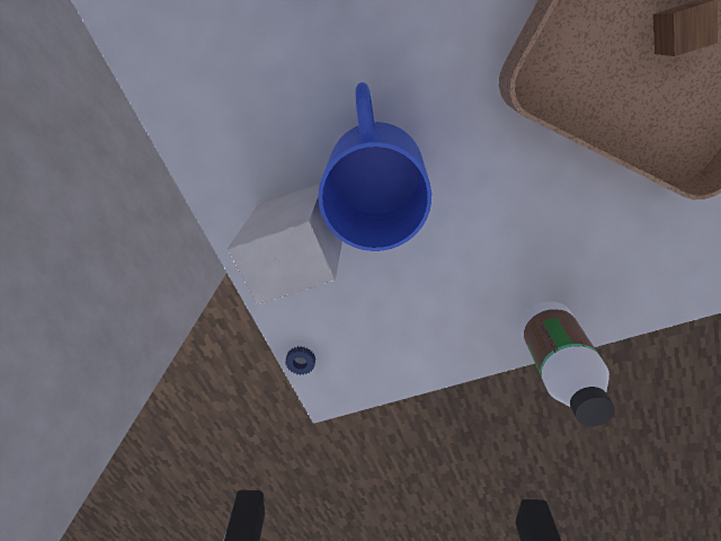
Q: Distance of the tray seen at column 621, row 89 from camera < 0.7 meters? Write 1 for yes and 0 for no.
A: 1
Q: What's the as-the-crow-flies distance from the gear seen at column 296, row 365 to the surface at column 183, row 298?
A: 0.550 meters
Q: Compare the depth of the gear seen at column 296, row 365 and the cube seen at column 685, row 27; which is closer to the camera?
A: the cube
